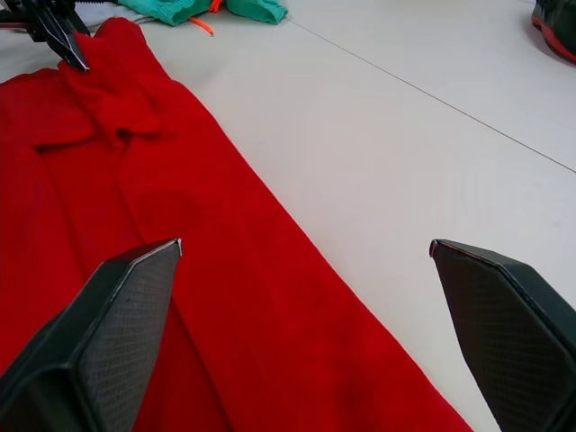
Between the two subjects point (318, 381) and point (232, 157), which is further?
point (232, 157)

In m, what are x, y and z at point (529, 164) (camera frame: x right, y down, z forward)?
(0.178, -0.036, 0.258)

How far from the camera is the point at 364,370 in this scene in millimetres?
145

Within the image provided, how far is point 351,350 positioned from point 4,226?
0.663 ft

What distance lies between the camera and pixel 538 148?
0.891 feet

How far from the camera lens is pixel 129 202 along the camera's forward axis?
0.711 feet

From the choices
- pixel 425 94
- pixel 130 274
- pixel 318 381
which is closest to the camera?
pixel 130 274

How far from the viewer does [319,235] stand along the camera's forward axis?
208 mm

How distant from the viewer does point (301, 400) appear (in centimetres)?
13.9

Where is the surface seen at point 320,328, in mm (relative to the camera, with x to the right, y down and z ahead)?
(15, 53, 161)

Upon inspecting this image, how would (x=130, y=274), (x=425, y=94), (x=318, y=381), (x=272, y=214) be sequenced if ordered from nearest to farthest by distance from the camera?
1. (x=130, y=274)
2. (x=318, y=381)
3. (x=272, y=214)
4. (x=425, y=94)

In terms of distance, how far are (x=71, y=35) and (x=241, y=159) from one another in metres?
0.19

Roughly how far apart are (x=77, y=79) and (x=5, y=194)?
124 mm

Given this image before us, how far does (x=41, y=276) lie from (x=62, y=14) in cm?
24.5

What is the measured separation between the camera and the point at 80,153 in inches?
9.95

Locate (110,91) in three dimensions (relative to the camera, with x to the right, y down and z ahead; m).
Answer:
(-0.146, -0.100, 0.287)

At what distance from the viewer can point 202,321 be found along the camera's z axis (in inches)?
6.47

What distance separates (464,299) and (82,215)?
0.21 meters

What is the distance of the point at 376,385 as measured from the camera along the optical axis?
139 millimetres

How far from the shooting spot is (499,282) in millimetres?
70

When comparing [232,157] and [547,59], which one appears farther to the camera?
[547,59]

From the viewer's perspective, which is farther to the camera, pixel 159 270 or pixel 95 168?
pixel 95 168

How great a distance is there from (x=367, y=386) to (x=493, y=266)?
0.292 feet
